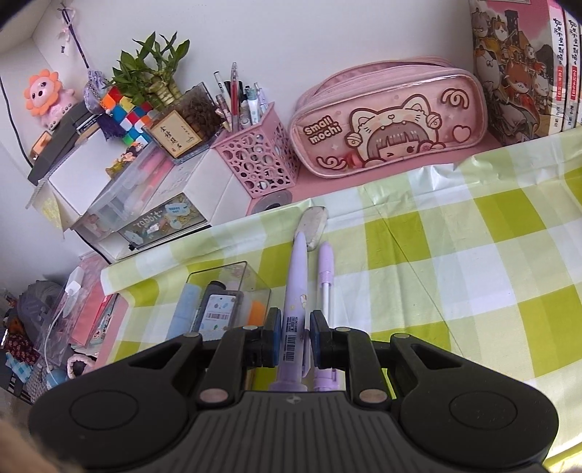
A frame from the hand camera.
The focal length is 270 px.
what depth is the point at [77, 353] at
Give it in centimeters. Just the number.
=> 51.4
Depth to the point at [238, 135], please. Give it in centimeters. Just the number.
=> 29.5
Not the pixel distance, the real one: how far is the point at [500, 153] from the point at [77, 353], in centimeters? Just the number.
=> 90.4
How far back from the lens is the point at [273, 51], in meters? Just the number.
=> 0.268
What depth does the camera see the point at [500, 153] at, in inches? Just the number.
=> 7.0
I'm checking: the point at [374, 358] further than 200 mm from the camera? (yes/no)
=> no
